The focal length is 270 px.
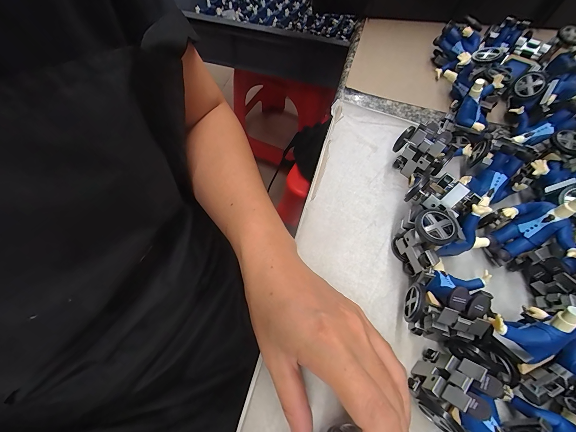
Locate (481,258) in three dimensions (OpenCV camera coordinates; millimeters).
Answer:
(164, 36, 229)

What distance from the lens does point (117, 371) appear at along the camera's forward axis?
22.2cm

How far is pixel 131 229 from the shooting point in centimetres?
18.1

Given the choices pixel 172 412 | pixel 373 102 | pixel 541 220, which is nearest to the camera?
pixel 541 220

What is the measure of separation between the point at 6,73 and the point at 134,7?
0.08 meters

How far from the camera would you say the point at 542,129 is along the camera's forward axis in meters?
0.27

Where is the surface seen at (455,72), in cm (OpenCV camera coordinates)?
(18.9, -16.2, 30.6)

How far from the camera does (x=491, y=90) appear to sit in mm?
262

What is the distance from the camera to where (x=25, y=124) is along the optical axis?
0.13 m

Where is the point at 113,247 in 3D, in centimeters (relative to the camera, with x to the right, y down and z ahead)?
(-11.1, 2.0, 17.2)

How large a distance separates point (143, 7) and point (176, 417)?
32.5cm

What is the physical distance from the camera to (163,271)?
0.776ft

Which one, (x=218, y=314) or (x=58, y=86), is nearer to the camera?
(x=58, y=86)

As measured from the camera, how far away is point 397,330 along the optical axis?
7.83 inches

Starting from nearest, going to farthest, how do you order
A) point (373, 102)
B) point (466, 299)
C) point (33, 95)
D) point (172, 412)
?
point (33, 95), point (466, 299), point (172, 412), point (373, 102)

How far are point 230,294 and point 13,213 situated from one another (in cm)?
19.4

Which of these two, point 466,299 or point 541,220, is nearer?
point 466,299

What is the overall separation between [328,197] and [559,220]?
168mm

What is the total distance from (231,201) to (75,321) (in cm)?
12.4

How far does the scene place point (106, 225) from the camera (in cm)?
16.4

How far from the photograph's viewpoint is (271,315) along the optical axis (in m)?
0.16

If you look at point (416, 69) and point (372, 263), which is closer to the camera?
point (372, 263)

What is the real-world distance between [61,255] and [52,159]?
0.05 m
